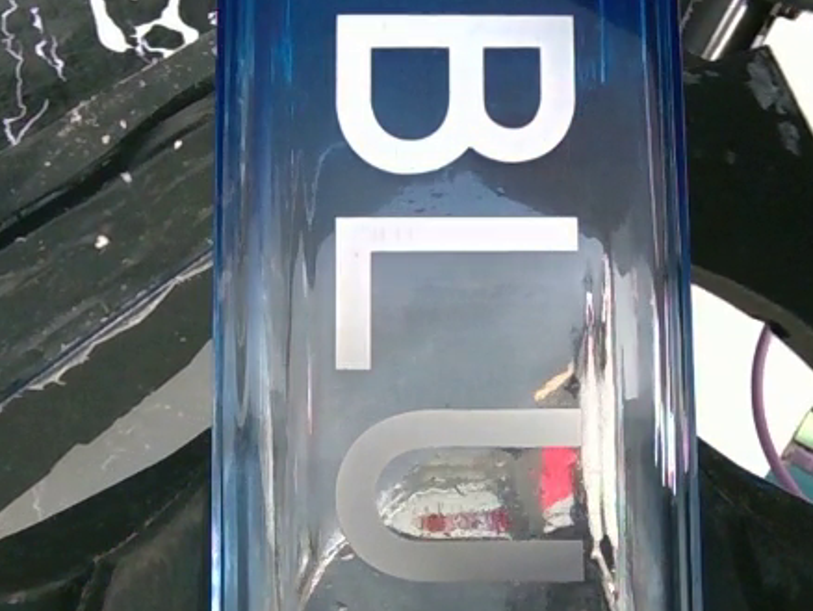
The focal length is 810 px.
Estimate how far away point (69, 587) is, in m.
0.061
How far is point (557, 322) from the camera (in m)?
0.095
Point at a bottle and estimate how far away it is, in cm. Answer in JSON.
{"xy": [457, 600], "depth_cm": 9.2}
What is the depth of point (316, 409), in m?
0.092
